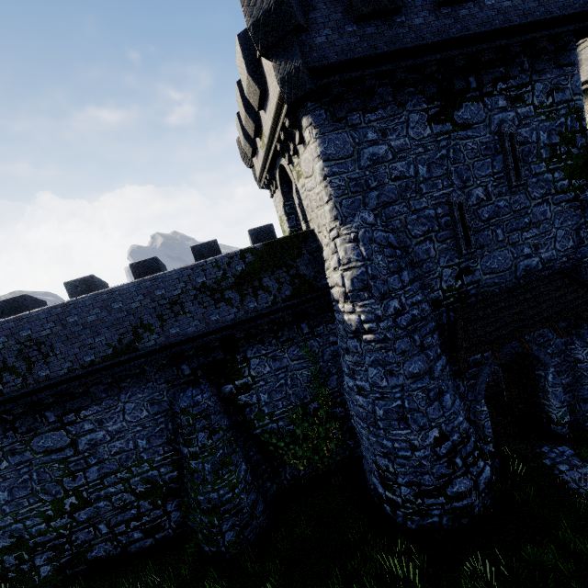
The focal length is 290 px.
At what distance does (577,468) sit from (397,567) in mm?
7193

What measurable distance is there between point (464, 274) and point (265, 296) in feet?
23.2

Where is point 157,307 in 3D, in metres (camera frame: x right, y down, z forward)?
(-4.95, 0.48, 10.66)

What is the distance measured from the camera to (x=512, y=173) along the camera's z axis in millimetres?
9750

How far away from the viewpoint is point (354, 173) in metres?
8.86

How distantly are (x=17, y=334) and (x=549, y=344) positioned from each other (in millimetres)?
18827

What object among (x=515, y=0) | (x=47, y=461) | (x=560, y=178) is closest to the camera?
(x=515, y=0)

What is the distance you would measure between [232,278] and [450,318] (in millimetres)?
7821

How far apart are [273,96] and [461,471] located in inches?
526

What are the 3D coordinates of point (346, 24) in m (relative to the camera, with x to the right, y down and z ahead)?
(1.42, -7.26, 7.92)

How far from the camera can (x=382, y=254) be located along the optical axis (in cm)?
884

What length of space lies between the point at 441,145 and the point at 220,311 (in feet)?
30.6

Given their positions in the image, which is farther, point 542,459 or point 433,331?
point 542,459

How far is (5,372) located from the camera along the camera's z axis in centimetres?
995

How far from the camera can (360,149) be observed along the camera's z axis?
29.0 ft

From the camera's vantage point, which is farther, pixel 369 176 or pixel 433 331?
pixel 433 331

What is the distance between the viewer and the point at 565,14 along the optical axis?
29.7 ft

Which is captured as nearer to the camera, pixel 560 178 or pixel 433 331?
pixel 433 331

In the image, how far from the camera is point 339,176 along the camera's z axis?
28.8 ft

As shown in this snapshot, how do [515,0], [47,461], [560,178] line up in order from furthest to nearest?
[47,461]
[560,178]
[515,0]

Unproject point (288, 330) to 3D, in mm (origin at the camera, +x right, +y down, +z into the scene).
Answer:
(-244, 1482, 12008)

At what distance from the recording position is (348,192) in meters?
8.89

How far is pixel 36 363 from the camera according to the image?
10102 millimetres
